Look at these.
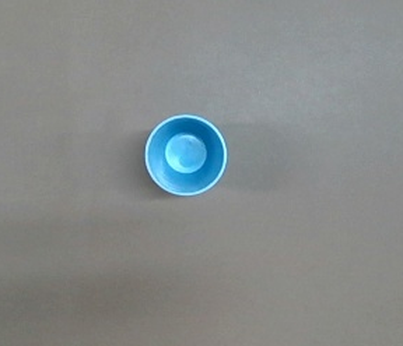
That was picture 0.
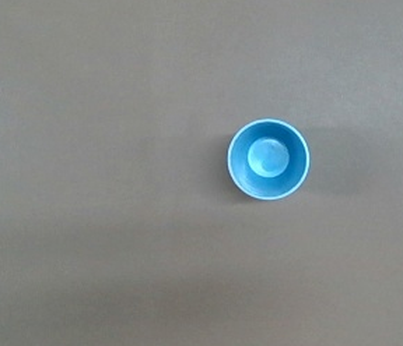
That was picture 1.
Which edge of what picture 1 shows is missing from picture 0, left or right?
Left.
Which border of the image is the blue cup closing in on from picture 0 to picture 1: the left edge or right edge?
Right edge.
